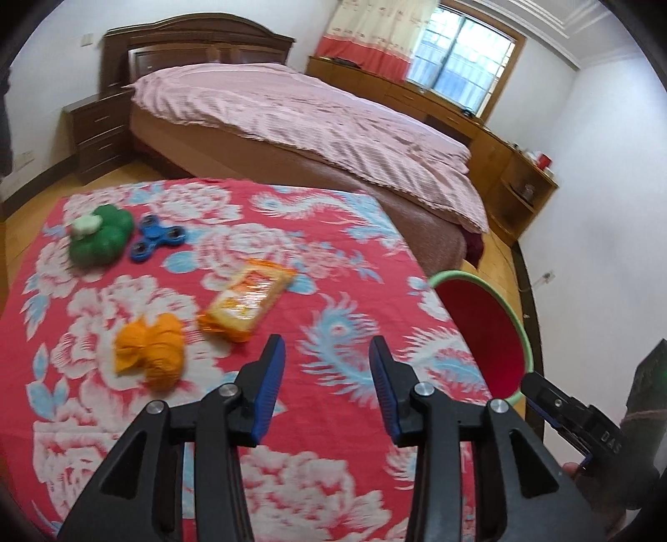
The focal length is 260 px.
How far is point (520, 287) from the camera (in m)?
1.564
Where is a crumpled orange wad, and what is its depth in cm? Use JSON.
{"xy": [151, 351], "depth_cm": 14.8}
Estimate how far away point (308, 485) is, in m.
0.140
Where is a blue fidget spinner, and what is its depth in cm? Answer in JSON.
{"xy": [156, 242], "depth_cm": 23.3}
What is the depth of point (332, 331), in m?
0.239
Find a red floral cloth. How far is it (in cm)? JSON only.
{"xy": [325, 259], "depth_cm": 30.3}
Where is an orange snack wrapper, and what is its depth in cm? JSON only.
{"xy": [246, 300], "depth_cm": 20.7}
